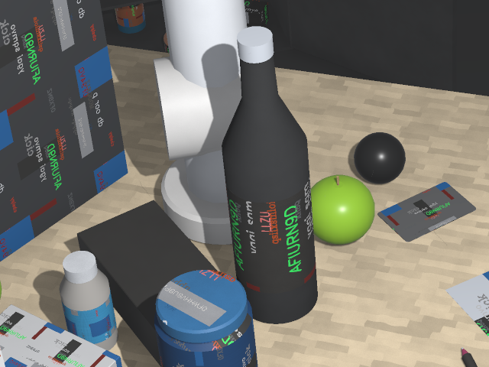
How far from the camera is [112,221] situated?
1540mm

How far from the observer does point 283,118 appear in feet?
4.462

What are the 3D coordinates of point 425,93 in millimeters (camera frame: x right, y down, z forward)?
(201, -99, 1741)

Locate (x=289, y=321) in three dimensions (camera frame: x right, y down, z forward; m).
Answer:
(0.043, 0.130, 1.482)

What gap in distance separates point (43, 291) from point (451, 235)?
40.5 centimetres

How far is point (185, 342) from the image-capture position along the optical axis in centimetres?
130.8

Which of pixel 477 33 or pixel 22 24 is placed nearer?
pixel 22 24

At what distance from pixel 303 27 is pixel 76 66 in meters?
1.390

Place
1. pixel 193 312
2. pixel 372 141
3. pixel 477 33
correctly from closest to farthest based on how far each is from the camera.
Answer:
pixel 193 312, pixel 372 141, pixel 477 33

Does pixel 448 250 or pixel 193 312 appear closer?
pixel 193 312

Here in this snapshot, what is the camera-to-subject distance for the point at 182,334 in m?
1.301

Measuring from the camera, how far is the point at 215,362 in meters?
1.314

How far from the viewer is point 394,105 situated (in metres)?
1.728

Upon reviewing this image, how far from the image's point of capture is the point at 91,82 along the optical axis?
5.165ft

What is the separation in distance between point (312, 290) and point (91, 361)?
23.9cm

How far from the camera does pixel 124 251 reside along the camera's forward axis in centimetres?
150.5

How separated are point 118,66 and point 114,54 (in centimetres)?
2.5
